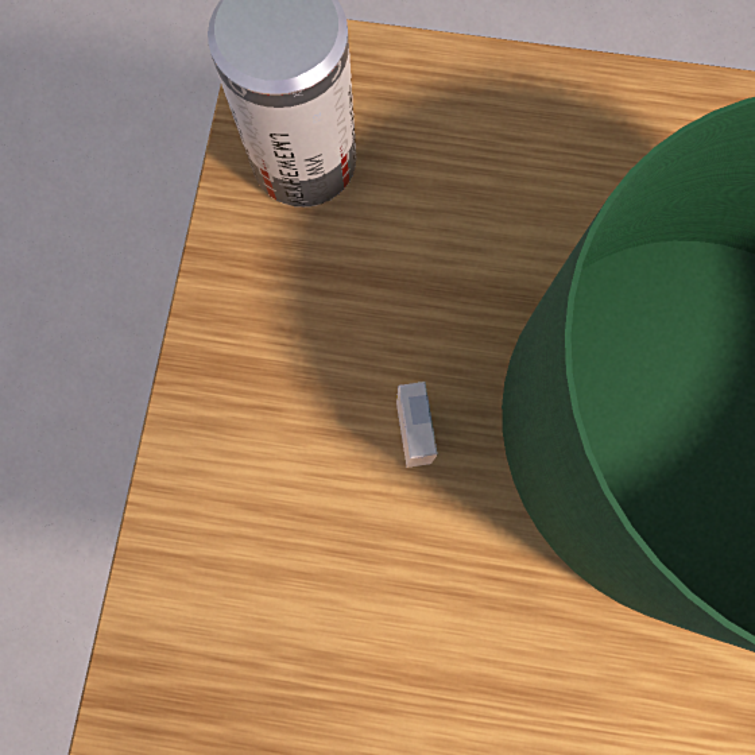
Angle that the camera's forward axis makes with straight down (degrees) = 13
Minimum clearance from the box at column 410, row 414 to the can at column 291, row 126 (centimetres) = 13
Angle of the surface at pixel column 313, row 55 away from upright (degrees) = 90
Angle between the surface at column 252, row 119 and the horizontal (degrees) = 90
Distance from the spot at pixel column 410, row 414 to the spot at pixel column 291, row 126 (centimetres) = 16
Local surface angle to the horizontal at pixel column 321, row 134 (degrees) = 90
